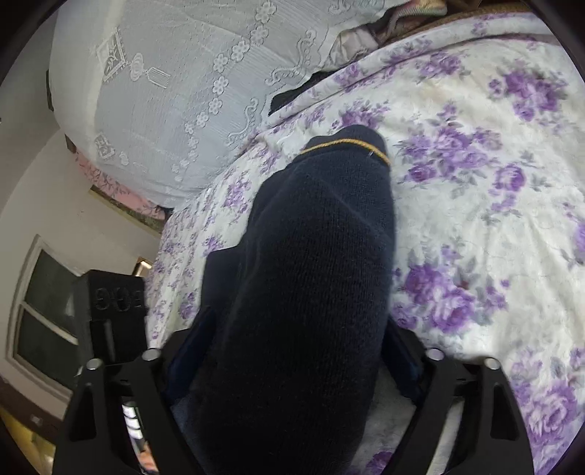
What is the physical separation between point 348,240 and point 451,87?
148 millimetres

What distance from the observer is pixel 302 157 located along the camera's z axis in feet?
0.491

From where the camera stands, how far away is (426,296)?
92 millimetres

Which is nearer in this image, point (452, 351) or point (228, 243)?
point (452, 351)

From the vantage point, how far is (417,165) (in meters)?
0.126

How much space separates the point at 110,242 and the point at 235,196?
1638 millimetres

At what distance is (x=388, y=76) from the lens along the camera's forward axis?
15.5cm

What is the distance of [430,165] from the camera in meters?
0.118

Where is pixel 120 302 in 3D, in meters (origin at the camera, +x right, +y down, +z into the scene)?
(-0.159, 0.049, 0.157)

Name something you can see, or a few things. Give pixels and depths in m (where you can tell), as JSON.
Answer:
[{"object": "white lace cover", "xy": [190, 84]}, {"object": "garment", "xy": [323, 262], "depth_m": 0.089}]

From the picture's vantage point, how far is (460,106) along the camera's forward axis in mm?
101

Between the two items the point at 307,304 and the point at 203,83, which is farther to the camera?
the point at 203,83

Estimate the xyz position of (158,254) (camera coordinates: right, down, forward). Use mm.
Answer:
(-665, 28, 970)

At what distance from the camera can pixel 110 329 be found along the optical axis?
13.4 cm

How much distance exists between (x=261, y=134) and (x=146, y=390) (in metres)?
0.423

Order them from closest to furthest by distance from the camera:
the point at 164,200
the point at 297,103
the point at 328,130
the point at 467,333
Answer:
1. the point at 467,333
2. the point at 328,130
3. the point at 297,103
4. the point at 164,200

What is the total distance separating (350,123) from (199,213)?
436 millimetres

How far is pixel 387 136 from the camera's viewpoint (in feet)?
0.507
